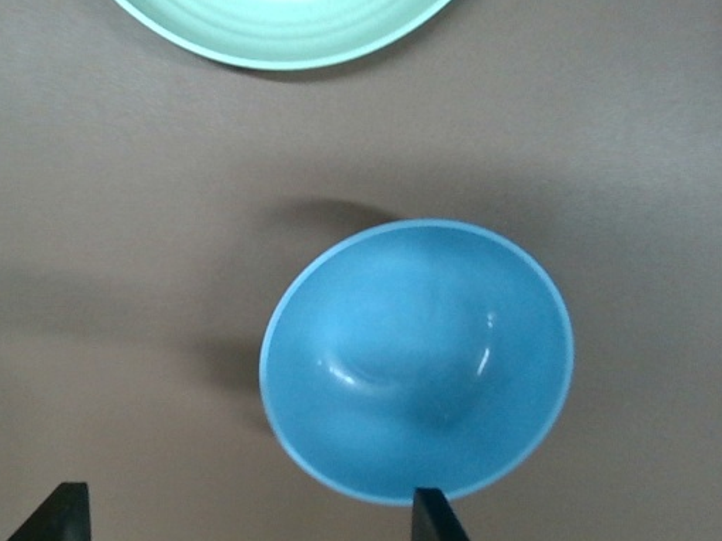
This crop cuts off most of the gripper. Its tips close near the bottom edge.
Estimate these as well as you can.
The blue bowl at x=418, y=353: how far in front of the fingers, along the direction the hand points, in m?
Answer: The blue bowl at x=418, y=353: 0.128 meters.
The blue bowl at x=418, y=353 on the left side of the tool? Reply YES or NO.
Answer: NO.
